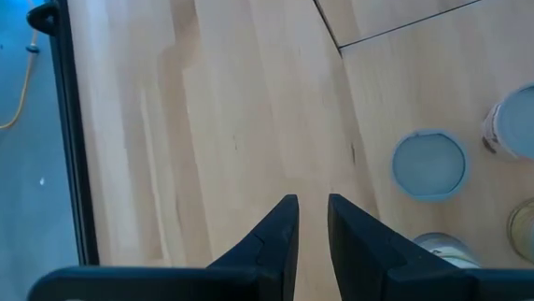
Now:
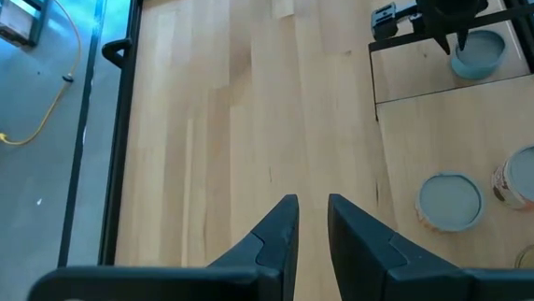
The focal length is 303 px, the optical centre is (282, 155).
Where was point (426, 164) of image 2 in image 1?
[403, 117]
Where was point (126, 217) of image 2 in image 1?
[98, 205]
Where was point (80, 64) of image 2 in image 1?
hidden
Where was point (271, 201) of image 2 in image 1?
[240, 173]
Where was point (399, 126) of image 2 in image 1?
[369, 73]
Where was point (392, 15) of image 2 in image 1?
out of view
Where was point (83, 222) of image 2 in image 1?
hidden
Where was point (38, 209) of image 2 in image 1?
[42, 188]
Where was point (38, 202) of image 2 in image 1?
[40, 181]
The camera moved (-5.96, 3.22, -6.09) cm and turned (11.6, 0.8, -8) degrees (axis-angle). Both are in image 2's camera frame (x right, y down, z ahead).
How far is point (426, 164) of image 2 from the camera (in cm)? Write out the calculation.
Match in image 1: (403, 117)
Lens distortion: small
With the camera's turn undone = (403, 117) rotated by (-11.6, -0.8, 8) degrees = (398, 195)
Parallax in y = 195 − 164 = 31 px
Pixels from centre = 195 − 155 = 40 px
Depth = (focal length × move down − pixels from centre × move ahead) / parallax = (303 × 3.22 − 40 × (-6.09)) / 31 = (975.66 − (-243.6)) / 31 = 1219.26 / 31 = 39.3 cm
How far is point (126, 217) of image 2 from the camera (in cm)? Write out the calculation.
Match in image 1: (98, 205)
Lens distortion: small
With the camera's turn undone = (98, 205) rotated by (-11.6, -0.8, 8) degrees = (73, 243)
Parallax in x = 73 − 126 = -53 px
Pixels from centre = 73 − 282 = -209 px
Depth = (focal length × move right − pixels from centre × move ahead) / parallax = (303 × (-5.96) − (-209) × (-6.09)) / (-53) = (-1805.88 − 1272.81) / (-53) = -3078.69 / (-53) = 58.1 cm
